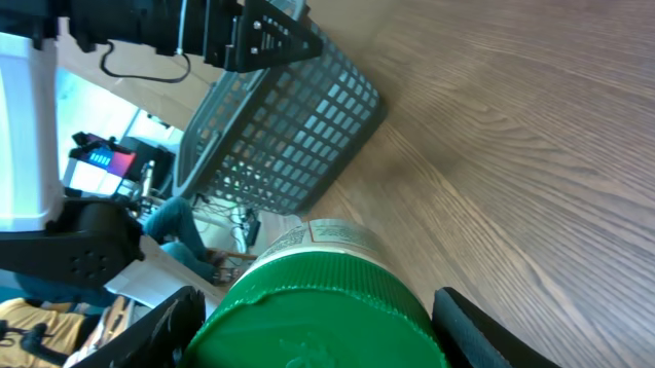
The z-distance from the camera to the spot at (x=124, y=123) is 269.5 centimetres.
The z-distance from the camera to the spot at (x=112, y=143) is 265.9 centimetres.
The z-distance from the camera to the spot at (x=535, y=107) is 45.9 centimetres.
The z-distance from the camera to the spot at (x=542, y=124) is 44.1 centimetres.
